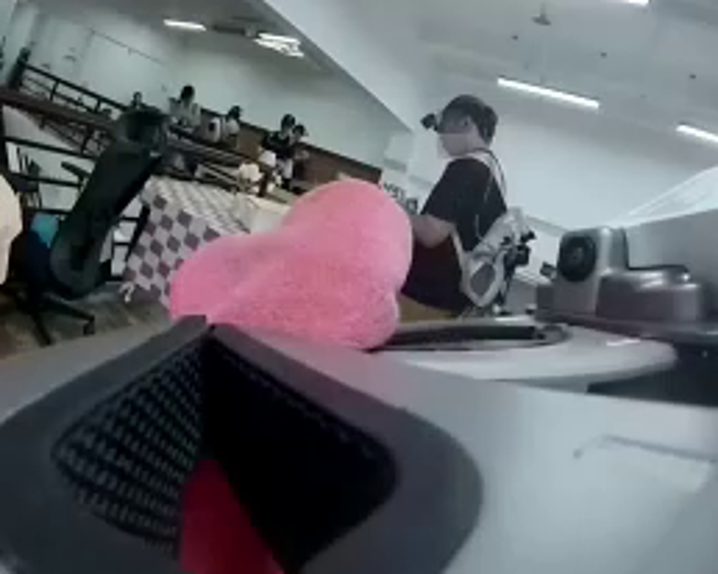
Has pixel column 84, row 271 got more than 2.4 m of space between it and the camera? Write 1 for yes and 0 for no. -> 0
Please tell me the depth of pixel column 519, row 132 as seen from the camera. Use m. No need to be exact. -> 6.8
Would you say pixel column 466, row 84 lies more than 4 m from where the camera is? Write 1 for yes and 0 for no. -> 1
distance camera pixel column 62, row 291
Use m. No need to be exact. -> 1.6
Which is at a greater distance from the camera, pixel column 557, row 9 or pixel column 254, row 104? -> pixel column 254, row 104
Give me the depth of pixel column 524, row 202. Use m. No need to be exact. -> 7.0
